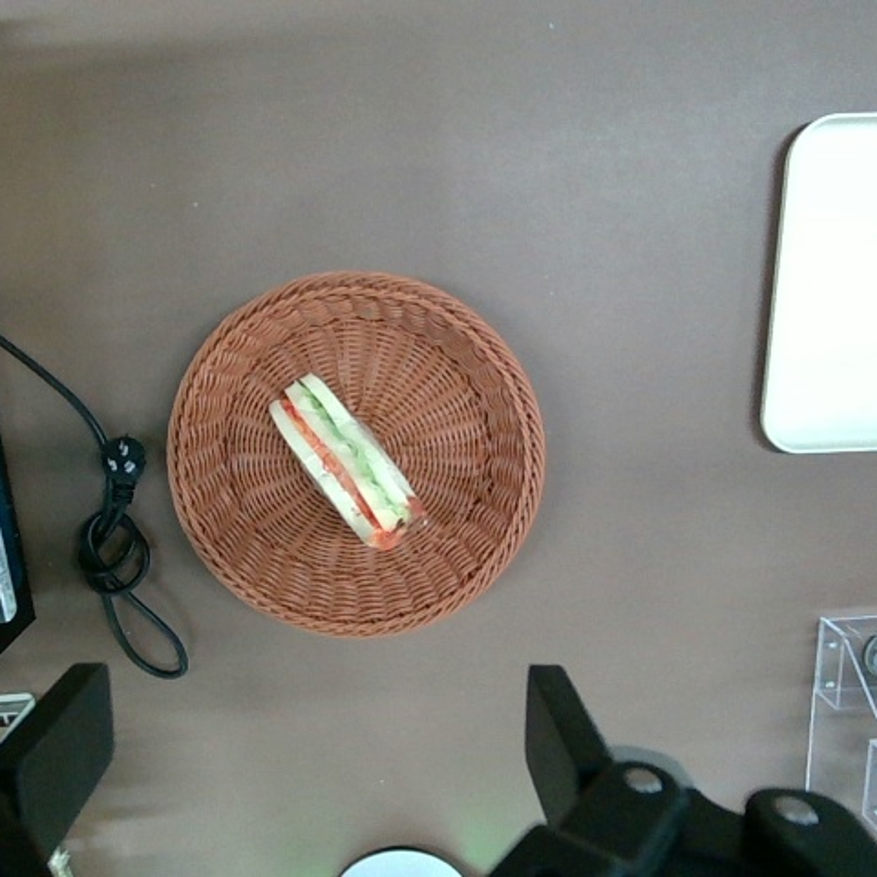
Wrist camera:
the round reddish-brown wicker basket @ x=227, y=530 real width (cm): 29
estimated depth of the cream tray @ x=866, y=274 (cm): 57
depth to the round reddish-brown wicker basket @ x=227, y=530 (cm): 59
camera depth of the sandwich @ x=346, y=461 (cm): 51
